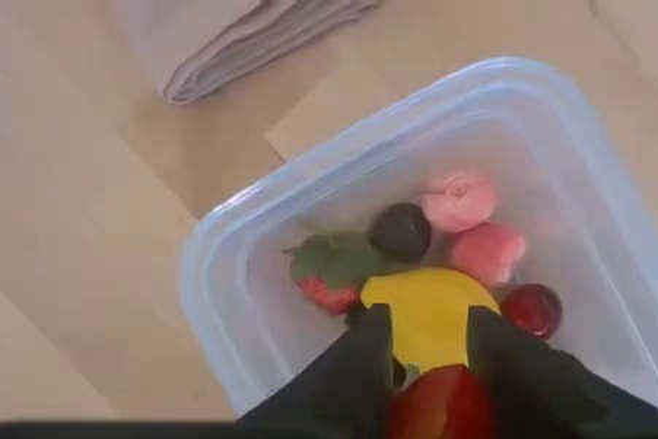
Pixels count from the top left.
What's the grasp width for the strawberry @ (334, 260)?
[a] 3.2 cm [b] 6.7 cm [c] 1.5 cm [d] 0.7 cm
a
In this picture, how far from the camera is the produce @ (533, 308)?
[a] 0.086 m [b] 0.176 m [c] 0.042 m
b
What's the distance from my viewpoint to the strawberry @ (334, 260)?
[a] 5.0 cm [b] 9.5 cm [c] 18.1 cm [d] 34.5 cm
c
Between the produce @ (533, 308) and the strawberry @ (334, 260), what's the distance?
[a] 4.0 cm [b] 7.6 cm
b
